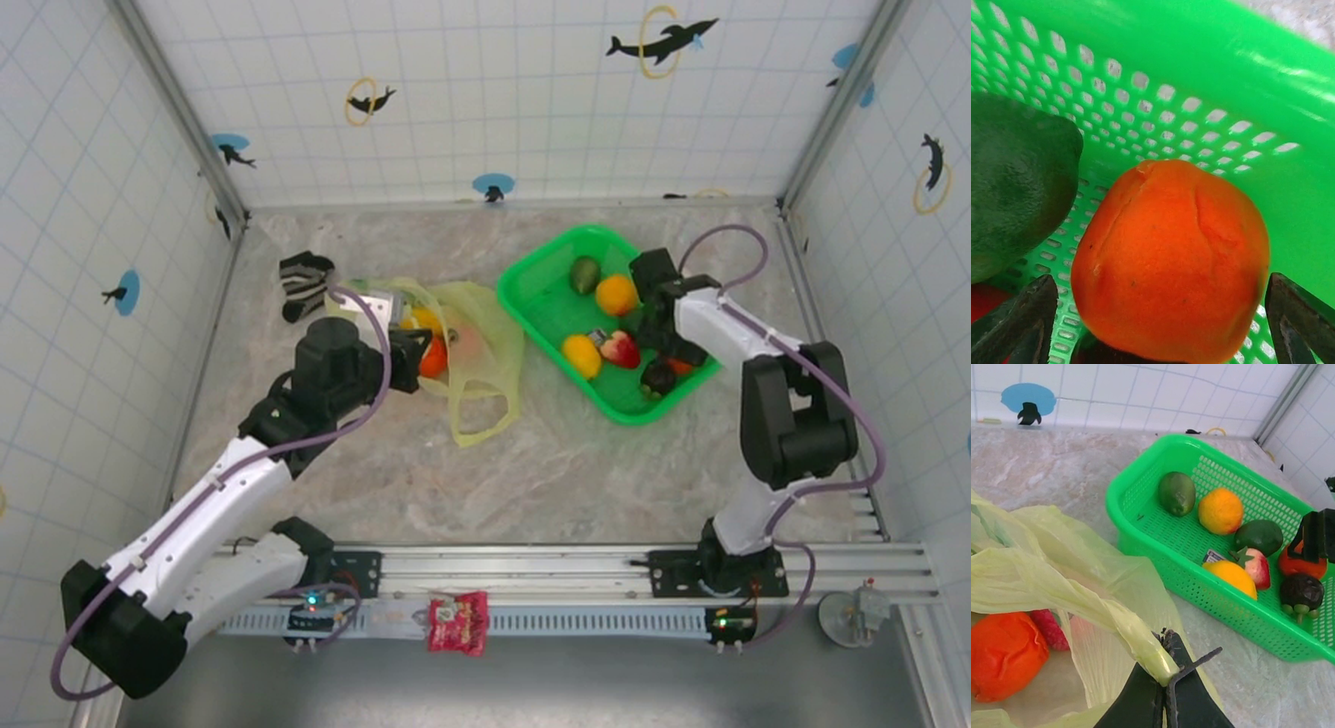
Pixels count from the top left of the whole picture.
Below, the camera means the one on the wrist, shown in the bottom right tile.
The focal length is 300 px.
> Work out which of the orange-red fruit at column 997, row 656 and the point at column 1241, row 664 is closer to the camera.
The orange-red fruit at column 997, row 656
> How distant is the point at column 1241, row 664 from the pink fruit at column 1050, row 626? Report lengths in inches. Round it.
About 10 in
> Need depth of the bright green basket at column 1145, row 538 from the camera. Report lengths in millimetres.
About 319 mm
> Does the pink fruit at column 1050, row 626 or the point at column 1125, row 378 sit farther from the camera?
The point at column 1125, row 378
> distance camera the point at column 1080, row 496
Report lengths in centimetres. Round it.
About 46 cm
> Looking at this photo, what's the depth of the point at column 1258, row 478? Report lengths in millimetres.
About 481 mm
